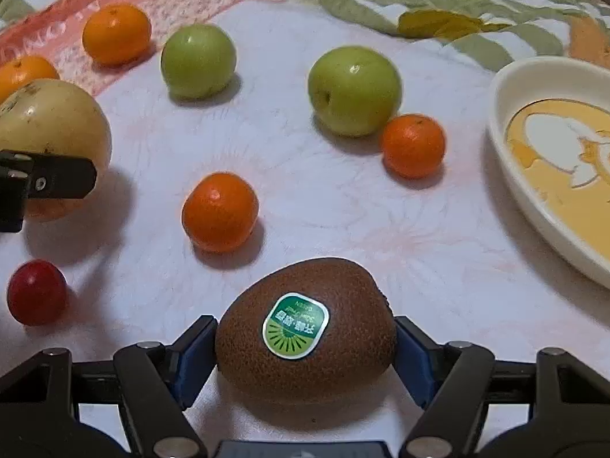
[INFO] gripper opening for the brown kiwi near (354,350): 6 centimetres
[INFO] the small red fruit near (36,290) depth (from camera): 17 centimetres
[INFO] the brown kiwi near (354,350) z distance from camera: 12 centimetres
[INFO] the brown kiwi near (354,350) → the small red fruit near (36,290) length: 15 centimetres
